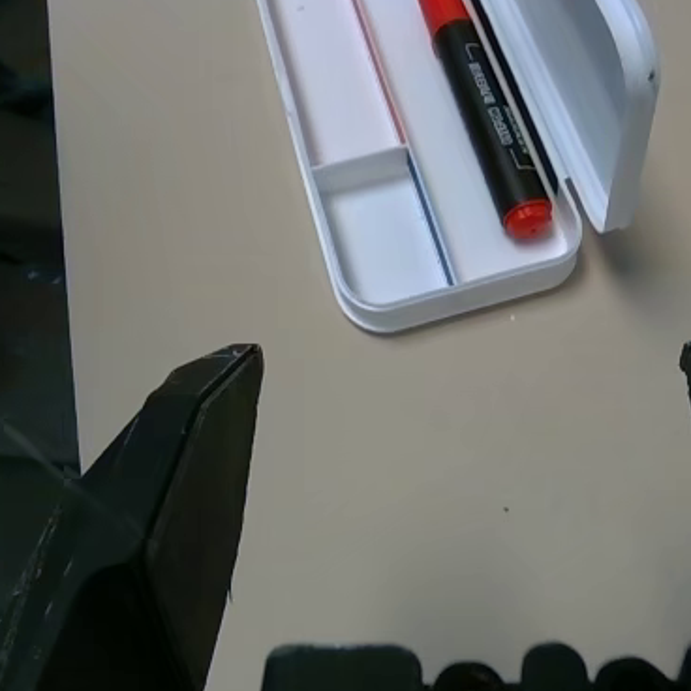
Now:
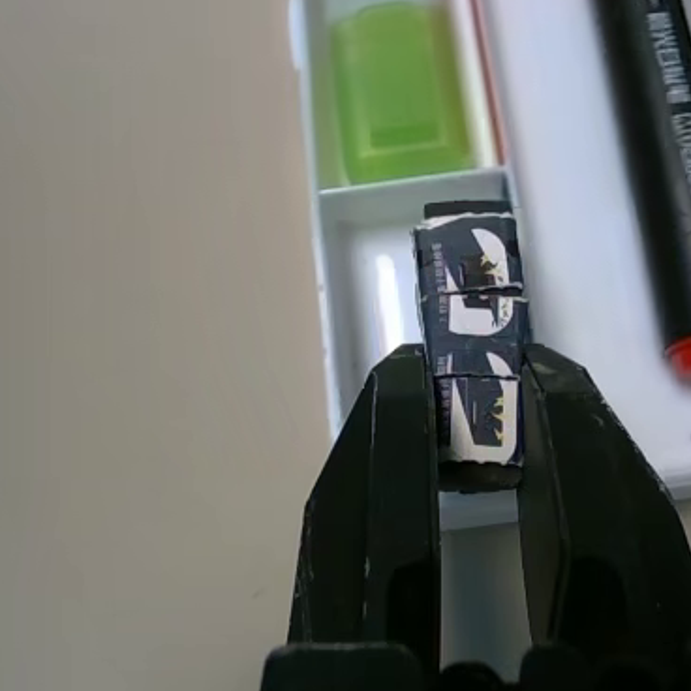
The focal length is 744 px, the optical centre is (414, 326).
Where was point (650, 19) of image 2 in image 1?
[470, 66]
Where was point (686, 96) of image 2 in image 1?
[492, 99]
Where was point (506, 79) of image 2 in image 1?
[401, 107]
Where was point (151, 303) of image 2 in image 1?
[220, 243]
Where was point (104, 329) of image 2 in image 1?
[195, 260]
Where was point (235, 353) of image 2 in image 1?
[273, 262]
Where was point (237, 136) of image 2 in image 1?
[255, 154]
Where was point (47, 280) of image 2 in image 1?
[157, 240]
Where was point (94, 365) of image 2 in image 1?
[192, 279]
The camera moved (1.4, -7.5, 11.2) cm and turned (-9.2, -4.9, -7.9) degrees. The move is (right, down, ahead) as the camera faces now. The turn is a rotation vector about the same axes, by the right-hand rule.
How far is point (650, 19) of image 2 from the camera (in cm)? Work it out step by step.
Match in image 1: (470, 66)
Lens distortion: small
Corrected for the turn = (470, 66) rotated by (9.2, 4.9, 7.9) degrees = (588, -65)
Shift in y = -65 - 19 = -84 px
Pixels from centre = -65 - 326 = -391 px
Depth = (focal length * move down - pixels from centre * move ahead) / shift = (744 * (-7.5) - (-391) * 11.2) / (-84) = (-5580 - (-4379.2)) / (-84) = -1200.8 / (-84) = 14.3 cm
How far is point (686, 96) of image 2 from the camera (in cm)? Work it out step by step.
Match in image 1: (492, 99)
Lens distortion: small
Corrected for the turn = (492, 99) rotated by (9.2, 4.9, 7.9) degrees = (606, -25)
Shift in y = -25 - 96 = -121 px
Pixels from centre = -25 - 326 = -351 px
Depth = (focal length * move down - pixels from centre * move ahead) / shift = (744 * (-7.5) - (-351) * 11.2) / (-121) = (-5580 - (-3931.2)) / (-121) = -1648.8 / (-121) = 13.6 cm
